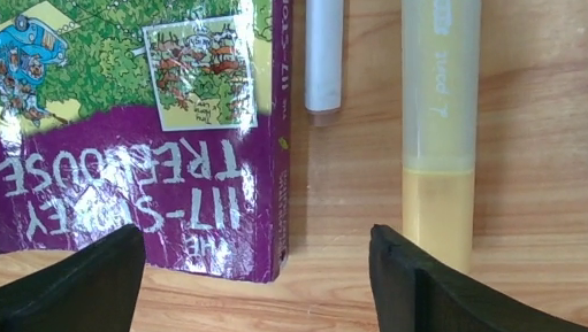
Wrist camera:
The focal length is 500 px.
| more distant: point (350,327) or point (501,93) | Point (350,327) |
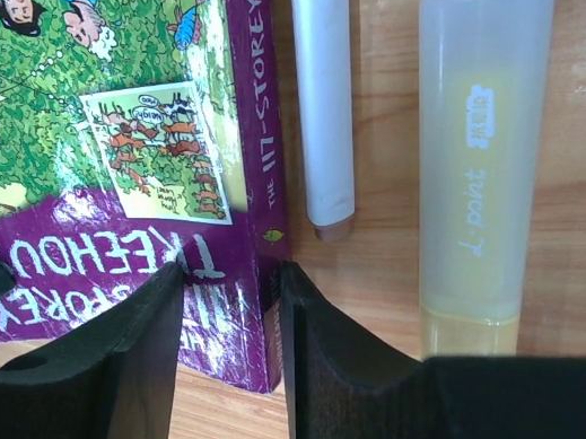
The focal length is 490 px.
| more distant: point (225,114) or point (2,181) | Point (2,181) |
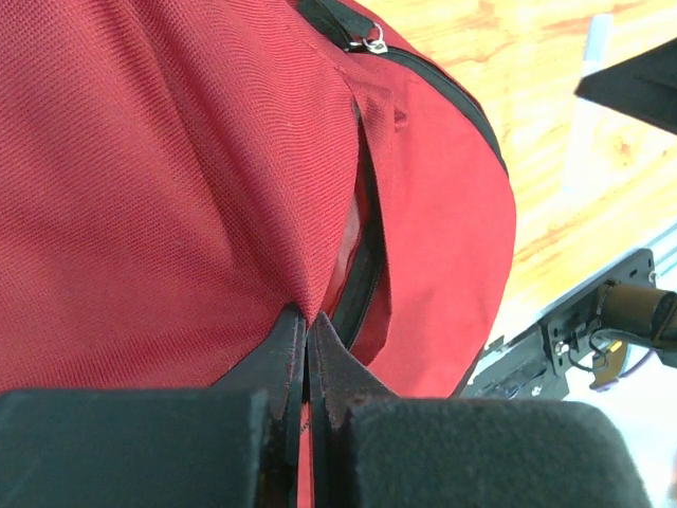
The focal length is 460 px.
| more distant: point (450,32) or point (115,147) | Point (450,32) |
